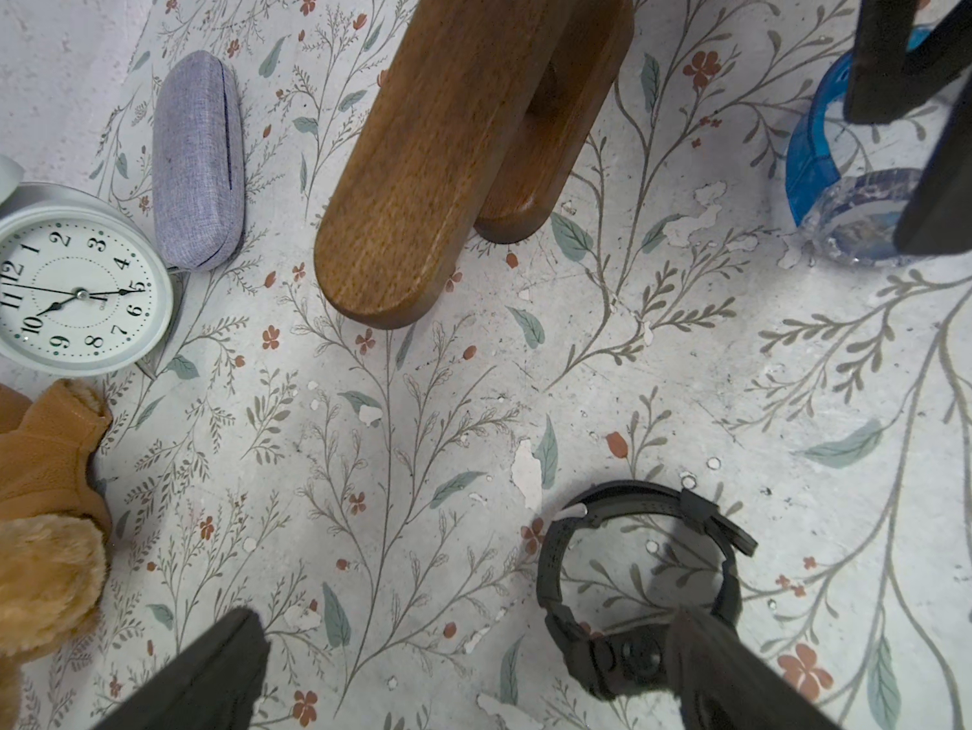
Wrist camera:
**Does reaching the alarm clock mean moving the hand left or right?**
left

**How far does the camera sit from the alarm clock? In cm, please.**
25.7 cm

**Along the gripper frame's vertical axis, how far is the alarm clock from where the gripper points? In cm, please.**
up: 2.5 cm

